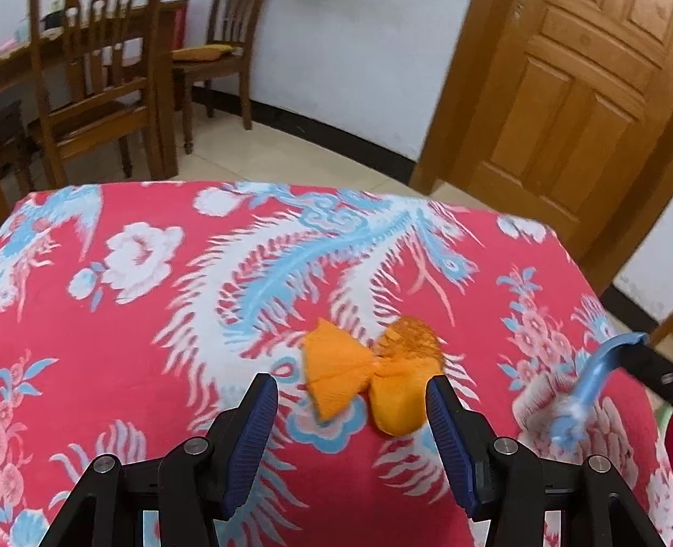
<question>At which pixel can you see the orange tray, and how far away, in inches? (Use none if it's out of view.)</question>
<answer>none</answer>
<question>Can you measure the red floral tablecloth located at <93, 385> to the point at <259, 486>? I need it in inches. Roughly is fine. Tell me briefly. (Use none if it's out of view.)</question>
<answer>About 4 inches, straight-line.</answer>
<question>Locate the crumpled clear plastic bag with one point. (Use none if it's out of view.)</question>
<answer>none</answer>
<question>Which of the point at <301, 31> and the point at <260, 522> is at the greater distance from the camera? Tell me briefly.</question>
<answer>Probably the point at <301, 31>.</answer>
